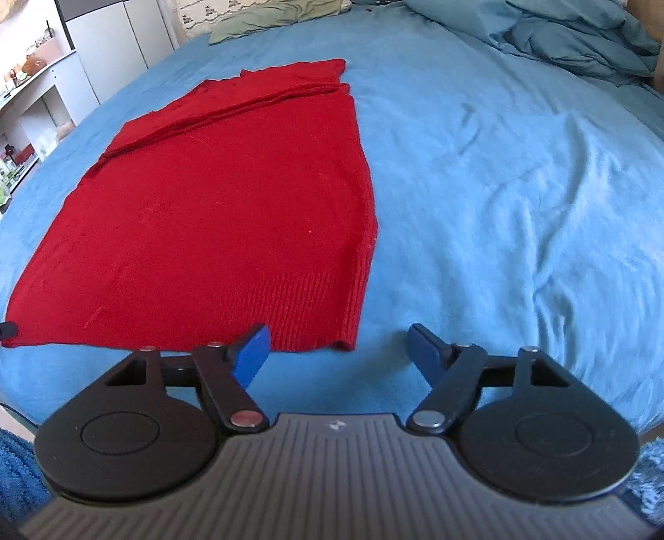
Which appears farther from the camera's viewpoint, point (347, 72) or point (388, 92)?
point (347, 72)

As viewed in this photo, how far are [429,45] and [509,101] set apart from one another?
12.21 inches

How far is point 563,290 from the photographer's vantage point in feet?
0.518

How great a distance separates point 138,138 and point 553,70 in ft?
2.444

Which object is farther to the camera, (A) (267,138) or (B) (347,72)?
(B) (347,72)

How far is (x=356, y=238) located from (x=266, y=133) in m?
0.194

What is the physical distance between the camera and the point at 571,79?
1.179ft

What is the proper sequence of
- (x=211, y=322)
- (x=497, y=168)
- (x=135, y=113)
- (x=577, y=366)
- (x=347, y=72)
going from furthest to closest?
(x=135, y=113), (x=347, y=72), (x=497, y=168), (x=211, y=322), (x=577, y=366)

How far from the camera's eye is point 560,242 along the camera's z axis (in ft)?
0.582

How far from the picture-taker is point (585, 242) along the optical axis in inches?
6.80

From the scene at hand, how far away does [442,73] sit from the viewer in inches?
15.03

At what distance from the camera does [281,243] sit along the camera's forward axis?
20.9cm

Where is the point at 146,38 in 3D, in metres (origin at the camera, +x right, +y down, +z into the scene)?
(-1.132, -1.310, 1.164)

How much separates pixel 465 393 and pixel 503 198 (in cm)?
18.6

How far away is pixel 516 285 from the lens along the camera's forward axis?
16.7cm

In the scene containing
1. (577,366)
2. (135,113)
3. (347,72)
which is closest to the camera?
(577,366)

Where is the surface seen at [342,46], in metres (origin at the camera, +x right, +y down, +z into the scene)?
(0.008, -0.479, 0.563)

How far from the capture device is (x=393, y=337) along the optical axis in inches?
6.28

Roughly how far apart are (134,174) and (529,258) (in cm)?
42.9

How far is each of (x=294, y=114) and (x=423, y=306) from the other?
27.8 cm

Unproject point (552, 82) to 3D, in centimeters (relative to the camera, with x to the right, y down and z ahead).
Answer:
(35.4, -29.5, 34.7)

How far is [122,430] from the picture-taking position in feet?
0.143

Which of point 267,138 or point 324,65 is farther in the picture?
point 324,65
